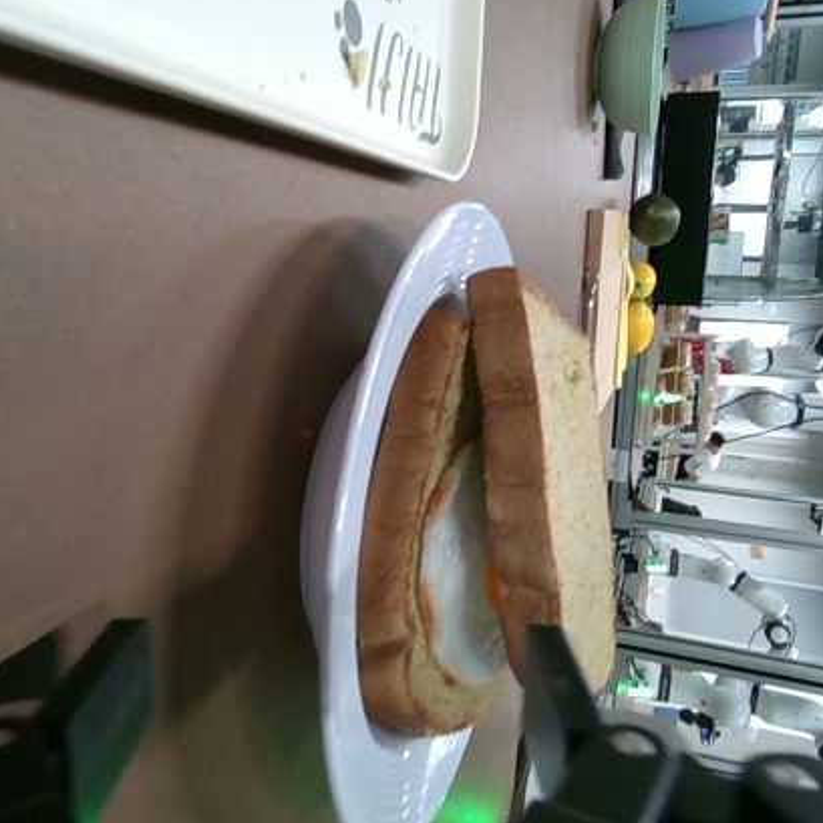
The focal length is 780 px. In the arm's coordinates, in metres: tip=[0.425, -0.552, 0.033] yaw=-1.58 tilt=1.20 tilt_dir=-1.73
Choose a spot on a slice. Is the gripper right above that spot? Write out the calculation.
Slice: at (544, 449)
Where the gripper would land: (174, 640)
Gap right in the image: about 0.104 m
Gap up in the image: about 0.021 m
Image right, in the arm's axes = (cos(yaw), sin(yaw)) = (cos(-1.58), sin(-1.58)) = (-0.009, -1.000)
Image up, in the arm's axes = (-sin(yaw), cos(yaw)) = (1.000, -0.009)
Move = gap right * image right + gap up * image up = 0.104 * (-0.009, -1.000) + 0.021 * (1.000, -0.009) = (0.020, -0.104) m
Goal = tip + move = (0.425, -0.552) + (0.020, -0.104) = (0.445, -0.656) m
Length of the move = sqrt(0.020^2 + (-0.104)^2) = 0.106 m
Lined up (within 0.02 m)? 0.106 >= 0.02, so no
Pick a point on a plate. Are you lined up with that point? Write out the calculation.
Plate: at (391, 777)
Where the gripper would land: (174, 640)
Gap right in the image: about 0.064 m
Gap up in the image: about -0.079 m
Image right, in the arm's axes = (cos(yaw), sin(yaw)) = (cos(-1.58), sin(-1.58)) = (-0.009, -1.000)
Image up, in the arm's axes = (-sin(yaw), cos(yaw)) = (1.000, -0.009)
Move = gap right * image right + gap up * image up = 0.064 * (-0.009, -1.000) + (-0.079) * (1.000, -0.009) = (-0.080, -0.063) m
Goal = tip + move = (0.425, -0.552) + (-0.080, -0.063) = (0.345, -0.615) m
Length of the move = sqrt((-0.080)^2 + (-0.063)^2) = 0.102 m
Lined up (within 0.02 m)? 0.102 >= 0.02, so no
